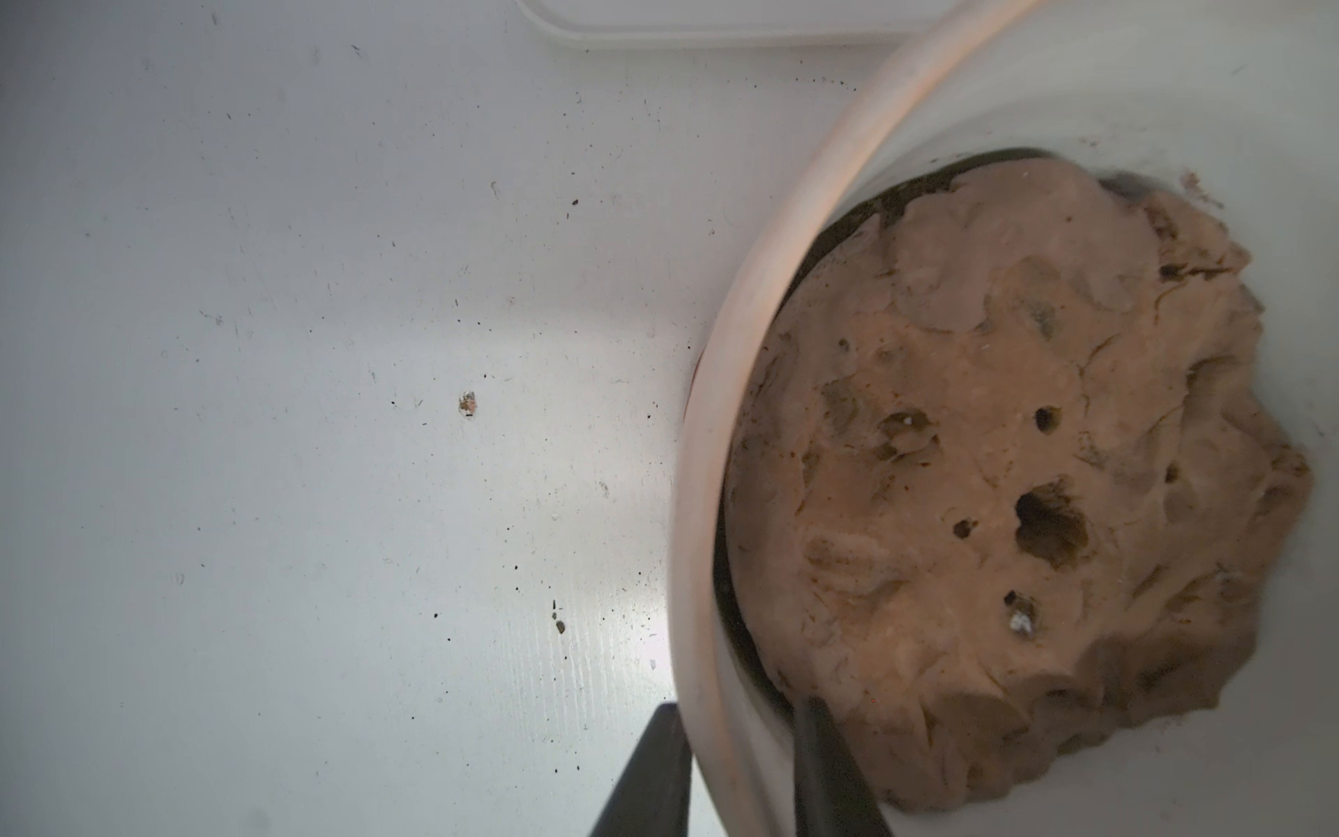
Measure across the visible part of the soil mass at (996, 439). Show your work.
Physical size ~ 14.7 cm
Opposite edges: (902, 214), (1118, 728)
Apparent size = sqrt((1118 - 902)**2 + (728 - 214)**2) = 558 px
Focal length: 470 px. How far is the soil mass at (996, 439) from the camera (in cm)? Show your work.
Distance from the camera = focal length * physical size / apparent size = 470 * 14.7 / 558 = 12.4 cm
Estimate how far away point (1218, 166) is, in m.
0.111
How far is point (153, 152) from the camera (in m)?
0.184
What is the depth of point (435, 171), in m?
0.189
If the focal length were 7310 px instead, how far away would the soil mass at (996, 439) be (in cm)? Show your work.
Distance from the camera = focal length * physical size / apparent size = 7310 * 14.7 / 558 = 192.6 cm
